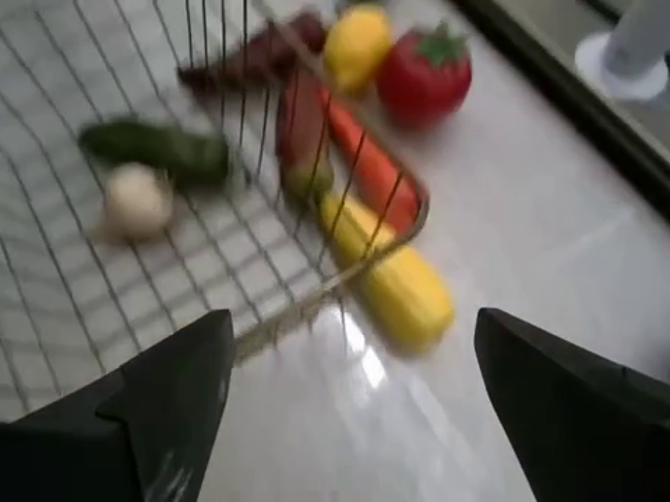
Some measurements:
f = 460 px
How far do you reckon the corn at (x=405, y=293) is from the basket at (x=10, y=307)? Around 26.2 cm
Looking at this photo, what's the depth of the tomato? Around 31.2 cm
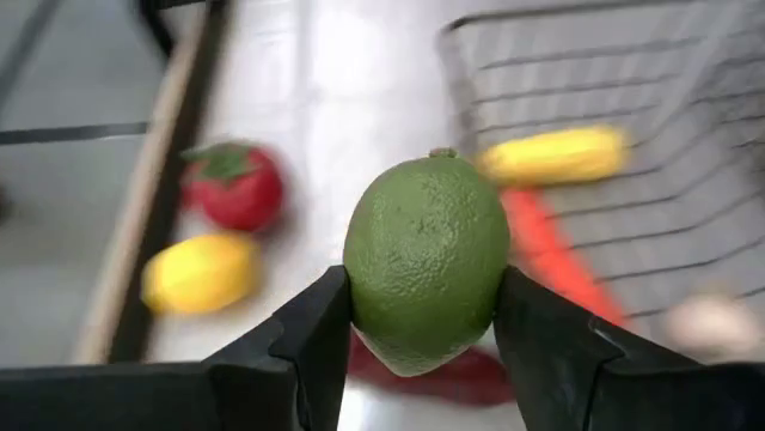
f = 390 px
Looking at this photo, what's the depth of the red tomato at (x=234, y=186)? Around 25.8 cm
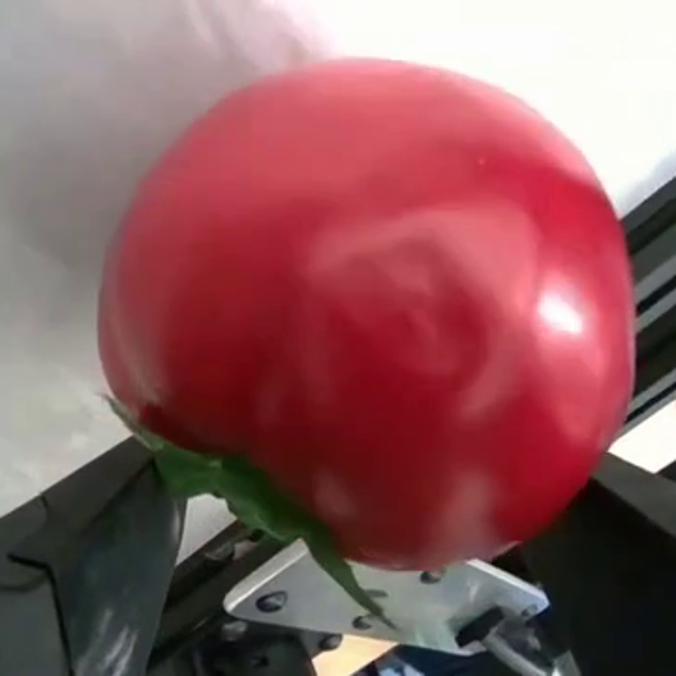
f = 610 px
Looking at this photo, what's the depth of the red tomato? Around 6.2 cm
